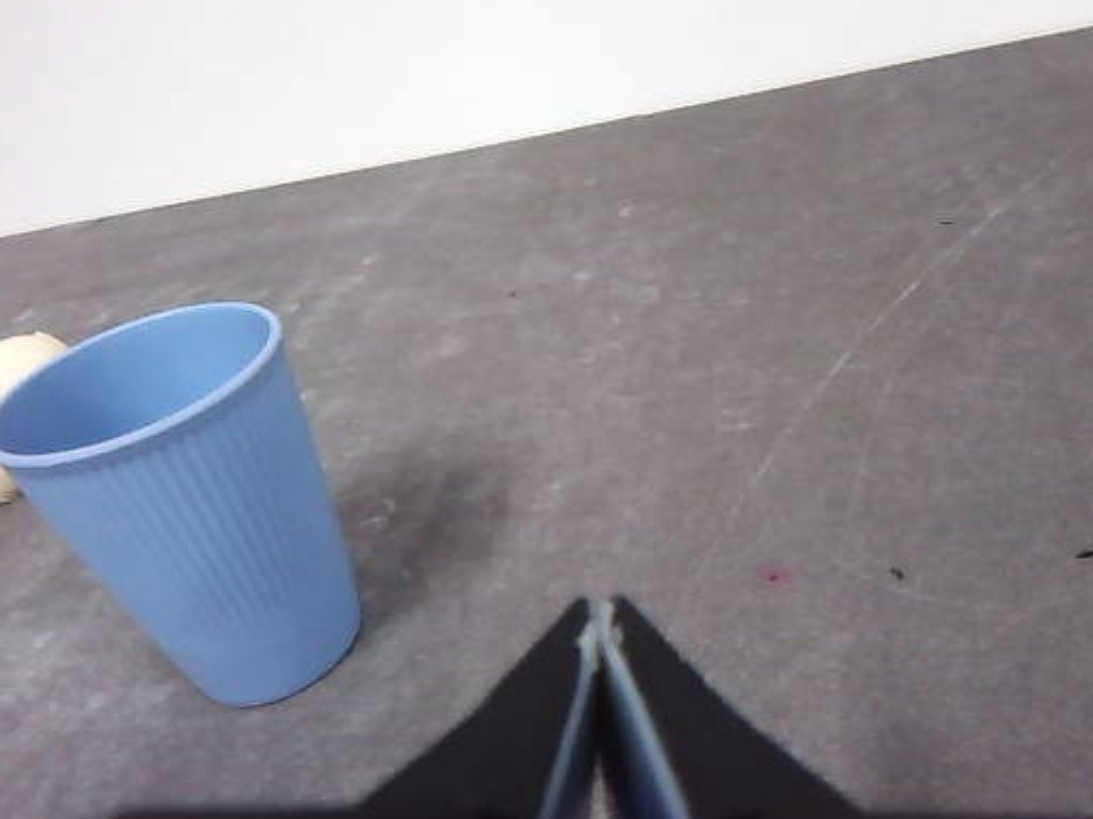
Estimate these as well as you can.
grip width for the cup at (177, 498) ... 6.9 centimeters
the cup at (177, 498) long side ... 12.2 centimeters
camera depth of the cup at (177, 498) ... 24.6 centimeters
